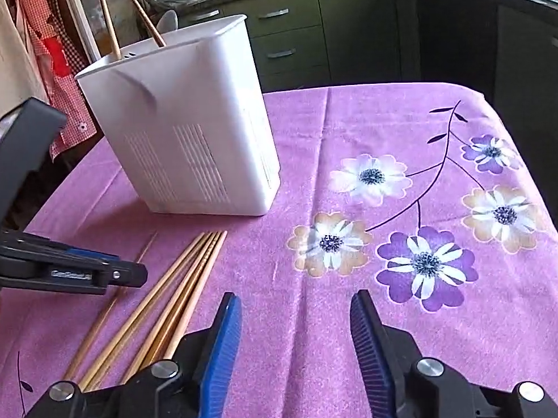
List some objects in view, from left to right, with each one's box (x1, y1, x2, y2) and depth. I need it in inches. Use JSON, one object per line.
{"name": "white plastic container", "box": [77, 15, 280, 216], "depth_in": 9.4}
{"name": "wooden chopstick", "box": [78, 234, 206, 391], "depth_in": 8.5}

